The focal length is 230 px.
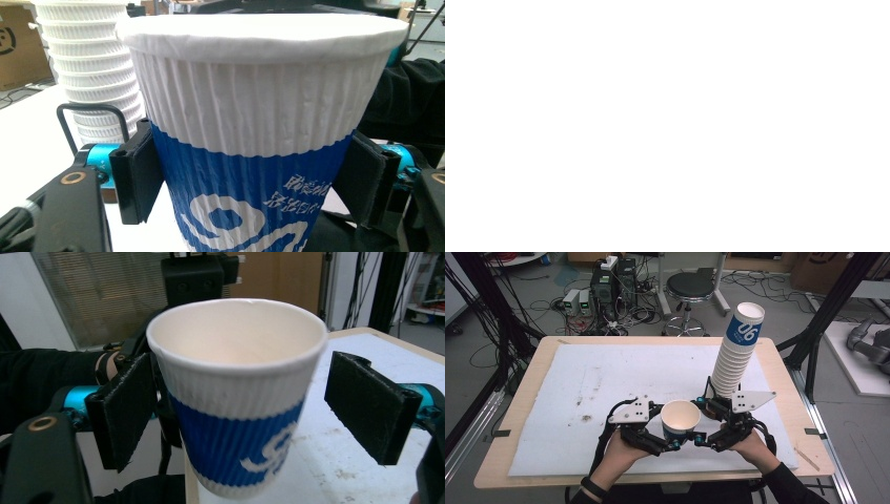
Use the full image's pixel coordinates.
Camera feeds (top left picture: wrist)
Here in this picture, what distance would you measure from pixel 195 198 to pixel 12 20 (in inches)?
106.66

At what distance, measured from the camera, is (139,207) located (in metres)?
0.078

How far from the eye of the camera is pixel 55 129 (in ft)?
1.350

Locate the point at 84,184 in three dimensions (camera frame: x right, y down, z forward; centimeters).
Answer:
(-3.8, 1.6, 6.3)

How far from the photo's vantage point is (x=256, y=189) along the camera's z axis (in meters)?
0.066

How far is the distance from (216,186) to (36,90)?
258.9cm

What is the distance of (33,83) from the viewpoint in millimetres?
2149

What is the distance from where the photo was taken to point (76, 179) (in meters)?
0.064

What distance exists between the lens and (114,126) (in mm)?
244

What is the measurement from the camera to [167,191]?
30.0 cm

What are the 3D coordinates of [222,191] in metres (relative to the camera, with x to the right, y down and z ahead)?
(0.000, 0.020, 0.069)

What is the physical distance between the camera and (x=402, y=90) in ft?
0.994

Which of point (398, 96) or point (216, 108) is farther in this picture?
point (398, 96)

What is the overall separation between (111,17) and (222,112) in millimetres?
209

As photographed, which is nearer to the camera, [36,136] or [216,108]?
[216,108]

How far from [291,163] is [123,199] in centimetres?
5.6
